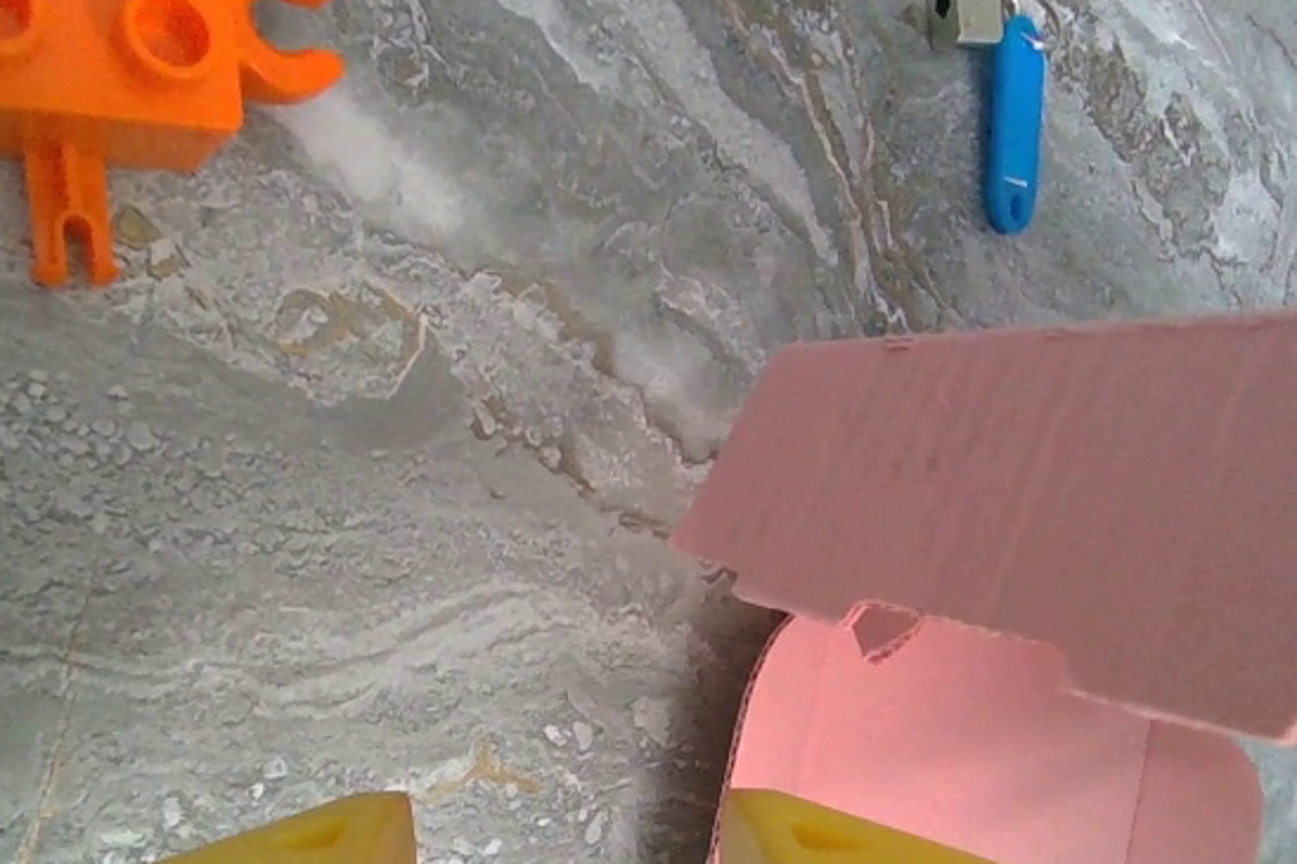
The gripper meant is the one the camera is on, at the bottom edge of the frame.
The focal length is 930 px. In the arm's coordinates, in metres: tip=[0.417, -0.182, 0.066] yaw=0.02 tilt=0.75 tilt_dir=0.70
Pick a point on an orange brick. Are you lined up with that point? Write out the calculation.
Orange brick: at (8, 34)
Spot straight below the gripper: (364, 742)
Gap right in the picture ~ -0.046 m
Gap up in the picture ~ 0.079 m
Picture right, in the arm's axes = (cos(yaw), sin(yaw)) = (cos(0.02), sin(0.02)) = (1.000, 0.020)
Picture up, in the arm's axes = (-sin(yaw), cos(yaw)) = (-0.020, 1.000)
Move = gap right * picture right + gap up * picture up = -0.046 * (1.000, 0.020) + 0.079 * (-0.020, 1.000) = (-0.048, 0.078) m
New position = tip + move = (0.417, -0.182) + (-0.048, 0.078) = (0.369, -0.104) m
Length of the move = sqrt((-0.048)**2 + 0.078**2) = 0.092 m
Lined up (within 0.02 m)? 0.092 >= 0.02, so no
